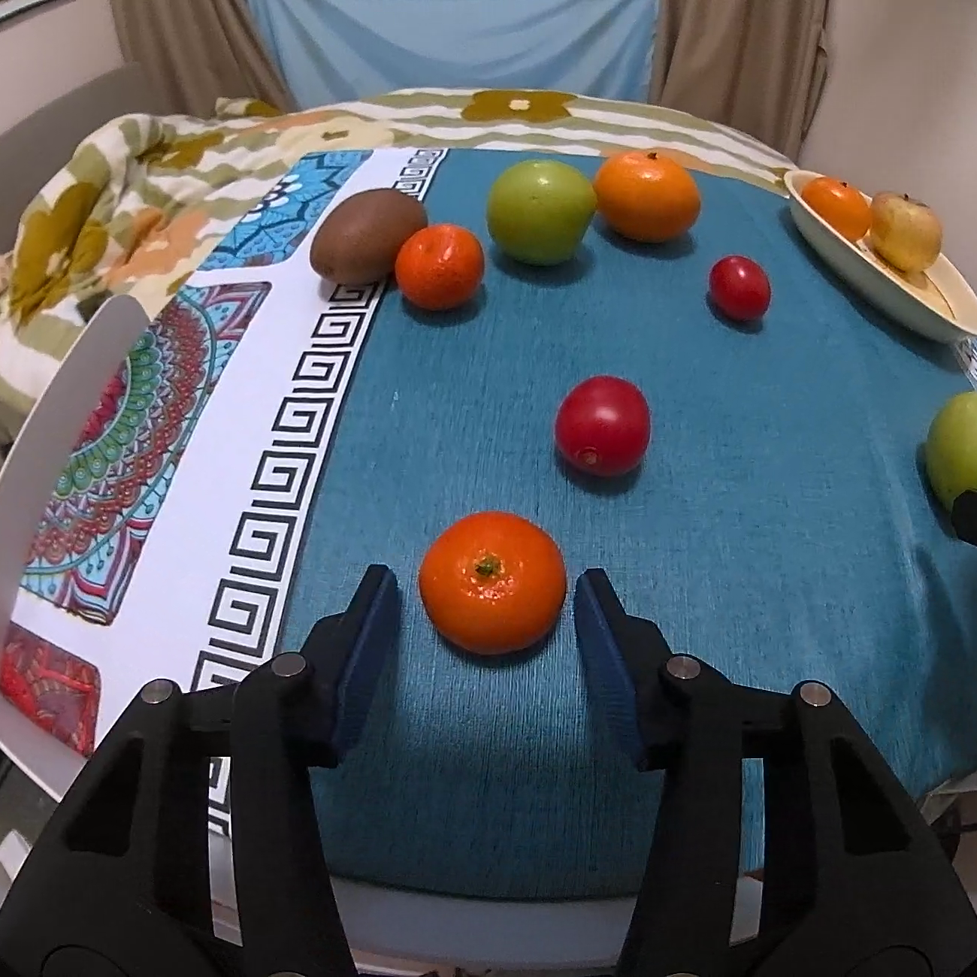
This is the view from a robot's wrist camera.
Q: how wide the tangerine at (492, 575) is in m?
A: 0.035 m
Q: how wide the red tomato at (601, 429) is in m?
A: 0.029 m
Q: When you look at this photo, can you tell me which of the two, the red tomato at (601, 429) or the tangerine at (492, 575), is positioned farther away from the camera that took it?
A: the red tomato
